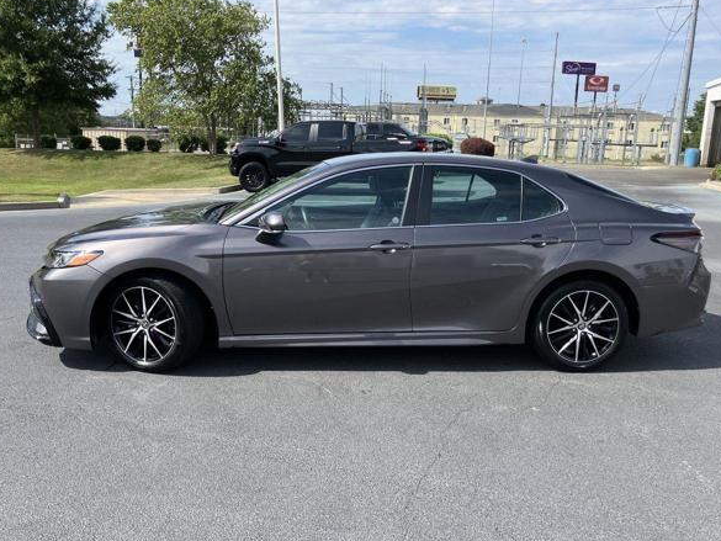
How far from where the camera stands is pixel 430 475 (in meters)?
3.39

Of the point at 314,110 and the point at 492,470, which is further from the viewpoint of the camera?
the point at 314,110

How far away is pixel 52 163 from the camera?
30.9 m

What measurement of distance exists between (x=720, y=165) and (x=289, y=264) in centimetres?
2535

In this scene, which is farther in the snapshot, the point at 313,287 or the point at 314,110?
the point at 314,110

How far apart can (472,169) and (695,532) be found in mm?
2750

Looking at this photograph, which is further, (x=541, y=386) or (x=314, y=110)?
(x=314, y=110)

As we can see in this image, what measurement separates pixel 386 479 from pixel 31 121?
36.1m

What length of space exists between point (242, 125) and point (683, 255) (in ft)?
85.6

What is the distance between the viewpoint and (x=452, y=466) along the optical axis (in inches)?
137

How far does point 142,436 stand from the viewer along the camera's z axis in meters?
3.76

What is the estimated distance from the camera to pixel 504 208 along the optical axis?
473 cm

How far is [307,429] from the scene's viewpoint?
3871mm

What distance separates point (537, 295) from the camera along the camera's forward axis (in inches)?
185

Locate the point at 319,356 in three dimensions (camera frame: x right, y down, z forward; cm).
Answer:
(-31, 66, 505)

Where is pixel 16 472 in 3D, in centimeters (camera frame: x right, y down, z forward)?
(-175, 103, 336)

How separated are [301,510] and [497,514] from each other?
2.98ft

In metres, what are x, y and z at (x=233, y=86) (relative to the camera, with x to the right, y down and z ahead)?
(-5.38, -7.79, 27.95)

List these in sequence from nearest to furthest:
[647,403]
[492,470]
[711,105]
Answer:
[492,470]
[647,403]
[711,105]

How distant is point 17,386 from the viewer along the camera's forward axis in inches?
175

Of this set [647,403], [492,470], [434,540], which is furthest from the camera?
[647,403]

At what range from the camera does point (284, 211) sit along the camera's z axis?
4632mm

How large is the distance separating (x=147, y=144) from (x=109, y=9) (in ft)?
28.8
